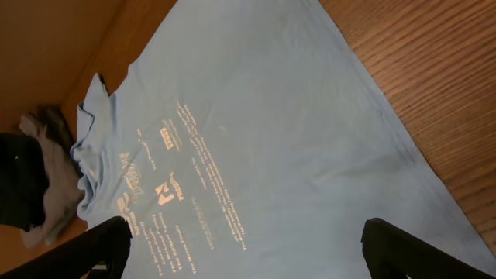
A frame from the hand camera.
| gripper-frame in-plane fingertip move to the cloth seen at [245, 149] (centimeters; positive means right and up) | -0.2, -9.5 |
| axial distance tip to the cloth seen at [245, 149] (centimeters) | 25.2 |
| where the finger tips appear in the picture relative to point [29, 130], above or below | below |
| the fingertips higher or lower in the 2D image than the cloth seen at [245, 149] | lower |
